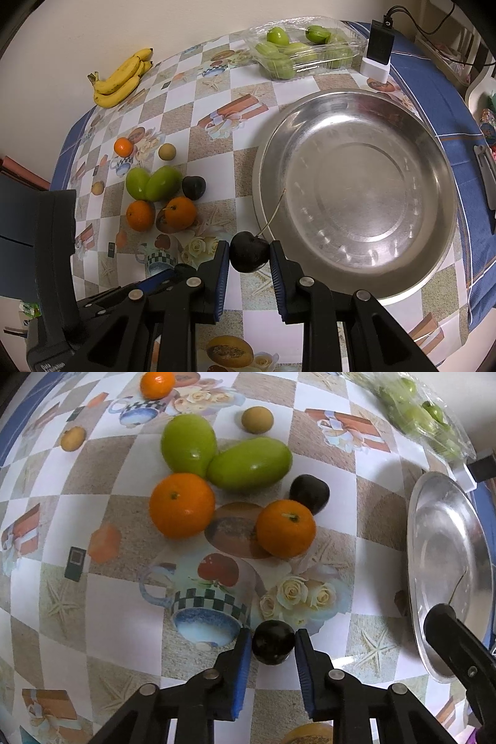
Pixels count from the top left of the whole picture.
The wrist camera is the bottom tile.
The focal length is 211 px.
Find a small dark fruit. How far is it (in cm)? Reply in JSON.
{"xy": [273, 642], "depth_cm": 11.2}
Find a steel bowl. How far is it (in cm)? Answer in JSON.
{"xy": [439, 528], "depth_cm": 18.7}
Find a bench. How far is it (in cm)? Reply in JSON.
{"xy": [113, 597], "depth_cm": 11.4}
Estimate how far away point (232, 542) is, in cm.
13.7
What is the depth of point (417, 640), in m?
0.129
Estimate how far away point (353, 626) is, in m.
0.152
